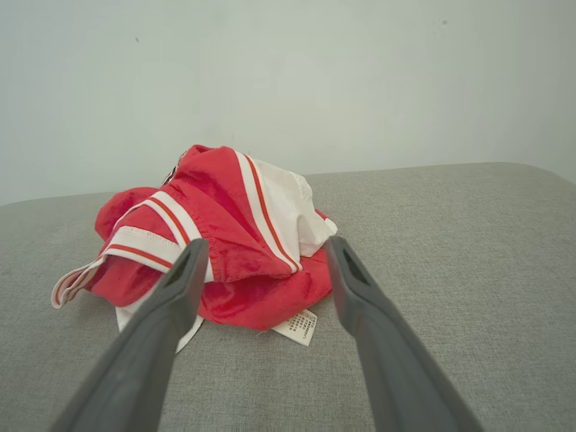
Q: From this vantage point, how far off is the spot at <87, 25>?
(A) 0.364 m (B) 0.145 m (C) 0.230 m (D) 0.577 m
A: D
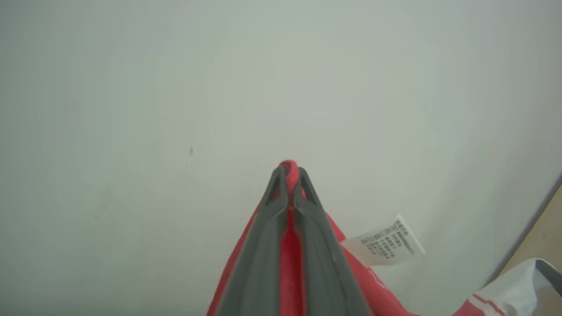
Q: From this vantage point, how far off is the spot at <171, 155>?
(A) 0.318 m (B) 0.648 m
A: A
